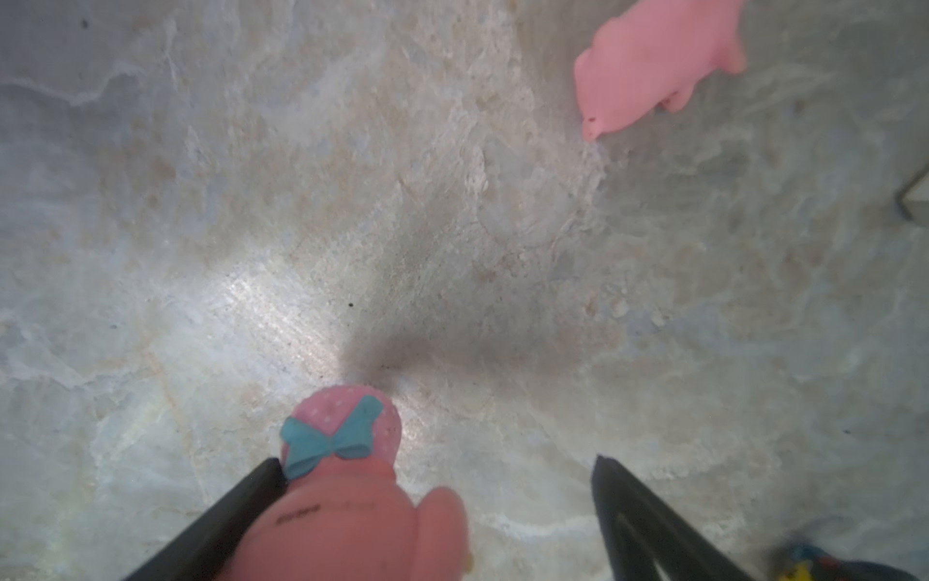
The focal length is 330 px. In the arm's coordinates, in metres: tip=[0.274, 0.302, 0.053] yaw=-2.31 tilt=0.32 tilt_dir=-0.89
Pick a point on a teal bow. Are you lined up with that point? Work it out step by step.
Teal bow: pixel (357, 438)
Spot straight below the gripper: (446, 476)
Offset right in the picture: about -0.023 m
Offset up in the picture: about 0.014 m
Picture right, in the arm's axes = (cos(yaw), sin(yaw)) = (cos(-2.31), sin(-2.31)) = (-0.674, -0.739)
Picture up, in the arm's axes = (-sin(yaw), cos(yaw)) = (0.739, -0.674)
Move = offset right * picture right + offset up * picture up = -0.023 * (-0.674, -0.739) + 0.014 * (0.739, -0.674) = (0.026, 0.008) m
Target = tip + move = (0.274, 0.302) + (0.026, 0.008) = (0.300, 0.310) m
Distance to move = sqrt(0.026^2 + 0.008^2) = 0.027 m
Lined up (within 0.02 m)? 0.027 >= 0.02, so no
